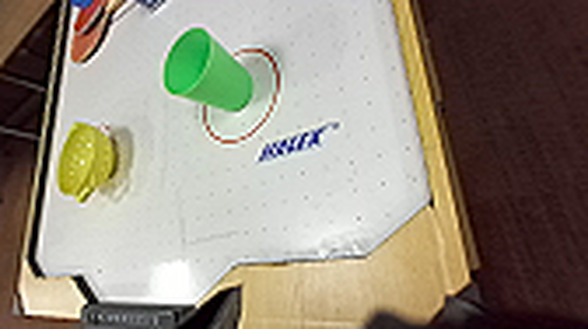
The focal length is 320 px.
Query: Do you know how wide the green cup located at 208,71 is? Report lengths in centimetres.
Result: I'd put it at 6.1 centimetres.
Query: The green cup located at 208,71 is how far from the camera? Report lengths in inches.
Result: Looks like 12.4 inches.
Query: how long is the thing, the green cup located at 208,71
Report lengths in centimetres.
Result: I'd put the green cup located at 208,71 at 9.9 centimetres.
